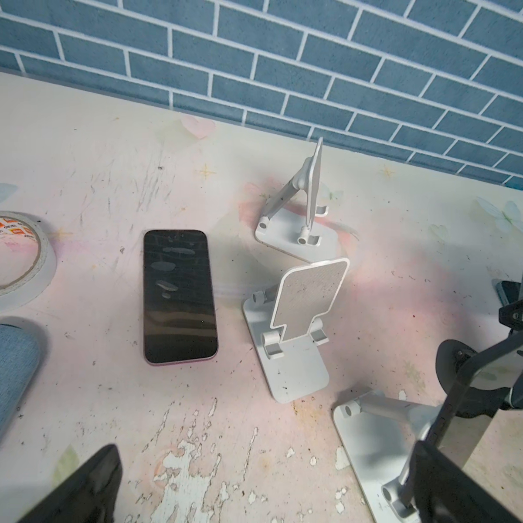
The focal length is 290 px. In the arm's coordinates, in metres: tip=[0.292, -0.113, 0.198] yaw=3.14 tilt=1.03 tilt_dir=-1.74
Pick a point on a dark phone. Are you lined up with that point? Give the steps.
Dark phone: pixel (180, 317)
Going straight down, the gripper lands at: (200, 469)
Gap right in the image ≈ -0.035 m
Gap up in the image ≈ 0.127 m
Image right, in the arm's axes = (cos(yaw), sin(yaw)) = (cos(3.14), sin(3.14)) = (-1.000, 0.002)
Image up, in the arm's axes = (-sin(yaw), cos(yaw)) = (-0.002, -1.000)
Move = gap right × image right + gap up × image up = -0.035 × (-1.000, 0.002) + 0.127 × (-0.002, -1.000) = (0.035, -0.127) m
New position = tip + move = (0.292, -0.113) + (0.035, -0.127) = (0.327, -0.240) m
Distance to move = √(0.035² + (-0.127)²) = 0.132 m
Lined up (within 0.02 m)? 0.132 ≥ 0.02, so no
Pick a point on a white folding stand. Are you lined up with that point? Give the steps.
White folding stand: pixel (281, 311)
Going straight down, the gripper lands at: (200, 469)
Gap right in the image ≈ 0.051 m
Gap up in the image ≈ 0.110 m
Image right, in the arm's axes = (cos(yaw), sin(yaw)) = (cos(3.14), sin(3.14)) = (-1.000, 0.002)
Image up, in the arm's axes = (-sin(yaw), cos(yaw)) = (-0.002, -1.000)
Move = gap right × image right + gap up × image up = 0.051 × (-1.000, 0.002) + 0.110 × (-0.002, -1.000) = (-0.051, -0.110) m
New position = tip + move = (0.292, -0.113) + (-0.051, -0.110) = (0.241, -0.223) m
Distance to move = √((-0.051)² + (-0.110)²) = 0.121 m
Lined up (within 0.02 m)? 0.121 ≥ 0.02, so no
